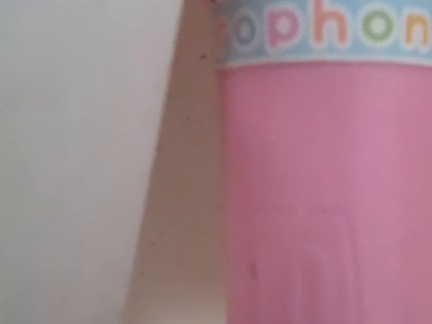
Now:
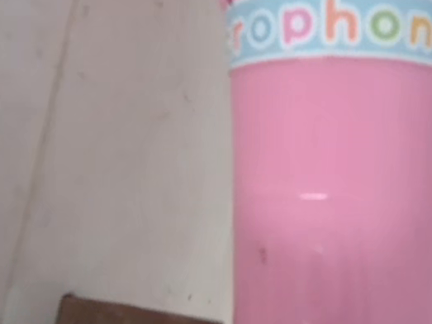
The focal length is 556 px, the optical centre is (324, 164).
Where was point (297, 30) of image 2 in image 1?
moved
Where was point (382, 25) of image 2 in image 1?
moved
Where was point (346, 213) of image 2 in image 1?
moved
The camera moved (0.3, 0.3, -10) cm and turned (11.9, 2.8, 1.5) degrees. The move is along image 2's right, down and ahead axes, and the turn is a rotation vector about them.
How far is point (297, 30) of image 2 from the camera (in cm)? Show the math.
Same point in image 1: it moved, so can't triangulate
Estimated depth ≈ 7.0 cm
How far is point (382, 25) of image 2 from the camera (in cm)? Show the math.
Same point in image 1: it moved, so can't triangulate
Estimated depth ≈ 6.9 cm
